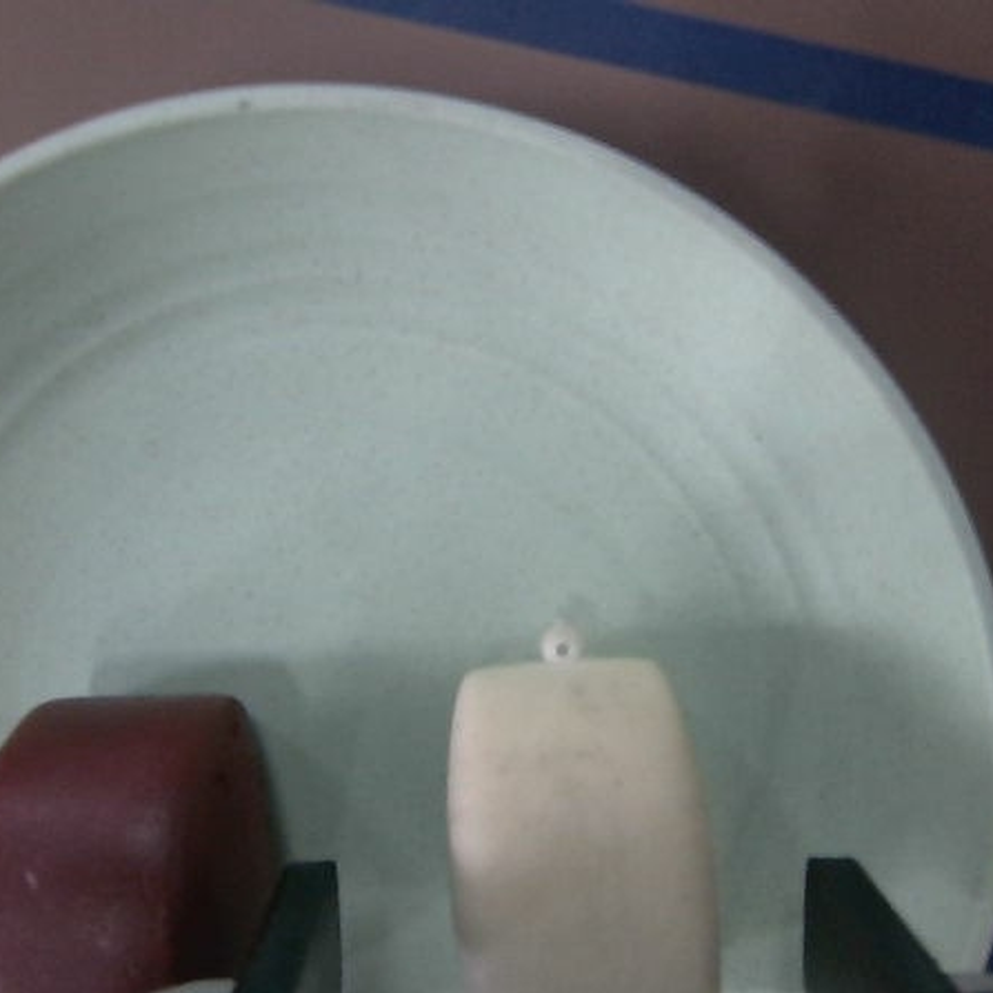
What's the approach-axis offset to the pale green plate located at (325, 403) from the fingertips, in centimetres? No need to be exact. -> about 1 centimetre
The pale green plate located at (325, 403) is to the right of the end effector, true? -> no
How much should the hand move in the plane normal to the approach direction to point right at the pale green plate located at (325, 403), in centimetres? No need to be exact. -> left 4 centimetres, then up 8 centimetres
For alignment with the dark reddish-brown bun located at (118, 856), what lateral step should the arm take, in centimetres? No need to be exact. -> left 6 centimetres
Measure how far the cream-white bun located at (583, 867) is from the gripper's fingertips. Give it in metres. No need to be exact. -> about 0.03 metres
